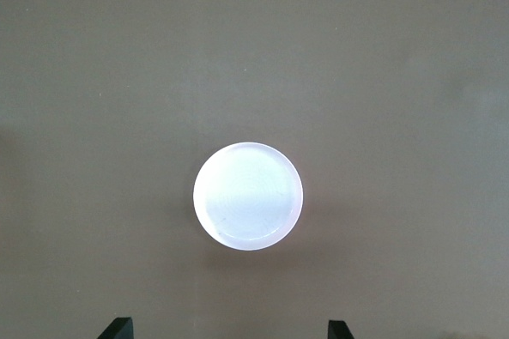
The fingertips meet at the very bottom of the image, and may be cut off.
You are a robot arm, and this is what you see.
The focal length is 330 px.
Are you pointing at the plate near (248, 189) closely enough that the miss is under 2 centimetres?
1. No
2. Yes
1
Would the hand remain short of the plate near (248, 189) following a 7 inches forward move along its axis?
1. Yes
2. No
1
